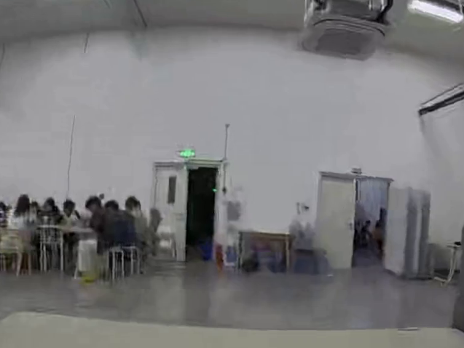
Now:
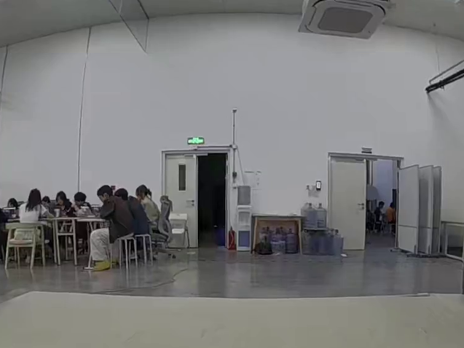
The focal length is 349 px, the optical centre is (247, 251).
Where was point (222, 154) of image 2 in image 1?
[213, 169]
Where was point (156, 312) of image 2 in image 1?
[149, 341]
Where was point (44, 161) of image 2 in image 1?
[34, 164]
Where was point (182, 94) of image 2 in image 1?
[176, 106]
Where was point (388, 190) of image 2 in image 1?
[376, 209]
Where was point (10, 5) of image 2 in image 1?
[10, 4]
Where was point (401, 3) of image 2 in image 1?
[400, 26]
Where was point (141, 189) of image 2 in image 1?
[131, 201]
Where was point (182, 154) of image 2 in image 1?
[173, 166]
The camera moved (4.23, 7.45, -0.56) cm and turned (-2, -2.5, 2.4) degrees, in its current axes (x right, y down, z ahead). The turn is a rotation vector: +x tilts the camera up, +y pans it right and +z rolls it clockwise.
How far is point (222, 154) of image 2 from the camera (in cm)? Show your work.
Match in image 1: (213, 169)
Lens distortion: small
With the camera's turn undone = (213, 169) rotated by (2, 2.5, -2.4) degrees = (224, 158)
Shift in y = 158 − 154 = 4 px, too small to triangulate
Depth by eye ≈ 741.1 cm
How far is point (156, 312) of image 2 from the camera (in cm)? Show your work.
Match in image 1: (149, 341)
Lens distortion: too large to triangulate
Depth by eye ≈ 119.6 cm
